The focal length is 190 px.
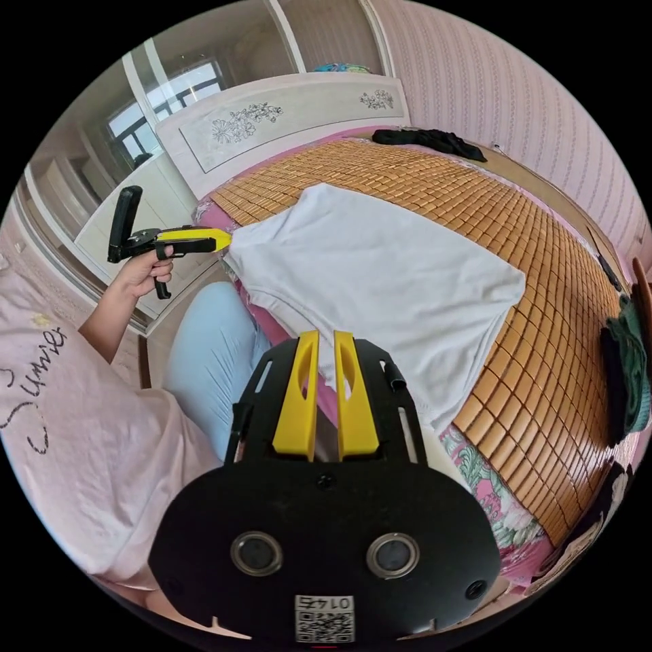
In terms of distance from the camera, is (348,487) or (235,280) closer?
(348,487)

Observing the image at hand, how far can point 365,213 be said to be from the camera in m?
0.316

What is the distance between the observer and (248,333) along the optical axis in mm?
380

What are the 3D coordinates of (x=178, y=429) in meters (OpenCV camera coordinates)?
(-0.214, 0.140, 0.204)

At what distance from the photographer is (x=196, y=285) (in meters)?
1.193

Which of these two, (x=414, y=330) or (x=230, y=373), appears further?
(x=230, y=373)

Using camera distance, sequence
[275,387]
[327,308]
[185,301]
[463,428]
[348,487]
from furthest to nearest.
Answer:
1. [185,301]
2. [327,308]
3. [463,428]
4. [275,387]
5. [348,487]

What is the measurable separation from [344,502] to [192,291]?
62.00 inches

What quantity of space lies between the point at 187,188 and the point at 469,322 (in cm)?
138.3

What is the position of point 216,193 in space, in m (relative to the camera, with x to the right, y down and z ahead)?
(-0.532, -0.666, 0.683)

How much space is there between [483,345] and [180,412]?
44.3cm

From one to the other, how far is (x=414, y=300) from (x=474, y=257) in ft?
0.458

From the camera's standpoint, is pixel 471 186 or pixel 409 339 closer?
pixel 409 339

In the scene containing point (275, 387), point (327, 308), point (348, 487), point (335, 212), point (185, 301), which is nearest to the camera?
point (348, 487)

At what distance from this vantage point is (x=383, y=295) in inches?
9.46

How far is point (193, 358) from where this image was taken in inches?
12.44

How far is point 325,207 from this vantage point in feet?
1.151

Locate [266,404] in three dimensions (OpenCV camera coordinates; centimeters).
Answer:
(-2.4, 2.9, 7.1)

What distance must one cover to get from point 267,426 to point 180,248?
1.085 feet

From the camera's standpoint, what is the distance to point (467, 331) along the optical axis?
0.193 metres

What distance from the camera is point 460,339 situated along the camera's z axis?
0.191m

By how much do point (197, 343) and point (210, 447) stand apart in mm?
196

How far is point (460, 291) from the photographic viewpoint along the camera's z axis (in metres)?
0.218
